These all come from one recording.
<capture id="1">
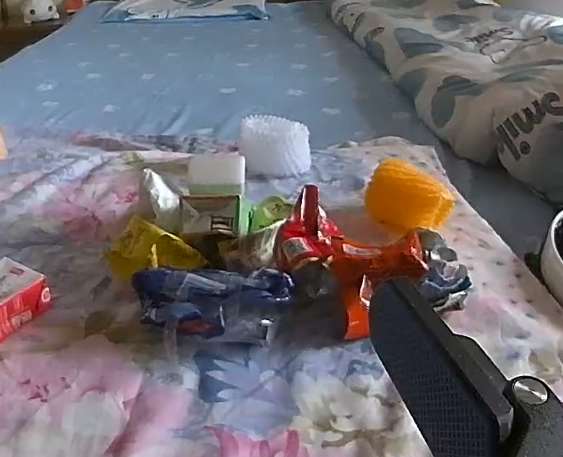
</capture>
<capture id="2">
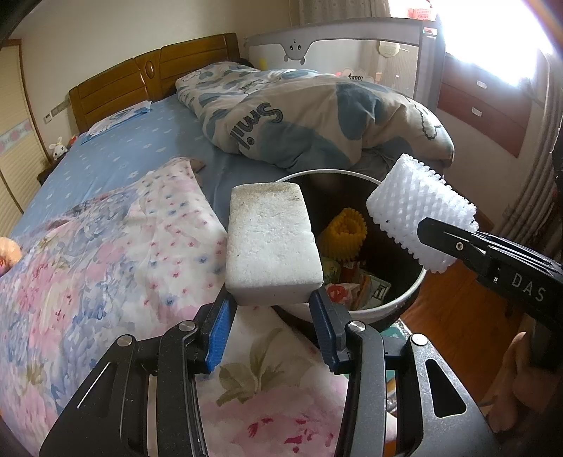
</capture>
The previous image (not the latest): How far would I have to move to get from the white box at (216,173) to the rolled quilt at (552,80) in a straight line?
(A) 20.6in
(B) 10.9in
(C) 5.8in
A
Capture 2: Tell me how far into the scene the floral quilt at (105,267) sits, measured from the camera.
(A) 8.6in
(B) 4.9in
A
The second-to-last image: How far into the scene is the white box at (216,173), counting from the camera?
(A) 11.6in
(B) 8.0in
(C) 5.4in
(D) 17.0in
D
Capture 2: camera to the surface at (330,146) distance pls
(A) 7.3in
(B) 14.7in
B
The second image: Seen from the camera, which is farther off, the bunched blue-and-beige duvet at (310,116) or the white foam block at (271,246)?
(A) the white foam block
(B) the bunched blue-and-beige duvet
B
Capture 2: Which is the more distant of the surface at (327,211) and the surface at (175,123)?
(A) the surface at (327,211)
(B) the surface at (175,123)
B
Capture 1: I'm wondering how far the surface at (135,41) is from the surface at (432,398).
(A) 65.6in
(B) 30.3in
A
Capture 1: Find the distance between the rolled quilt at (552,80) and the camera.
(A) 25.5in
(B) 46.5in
A
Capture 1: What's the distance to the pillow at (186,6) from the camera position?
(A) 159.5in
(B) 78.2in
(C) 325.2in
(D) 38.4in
B
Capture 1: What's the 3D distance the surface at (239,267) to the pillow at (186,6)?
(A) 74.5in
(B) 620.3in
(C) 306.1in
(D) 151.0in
A
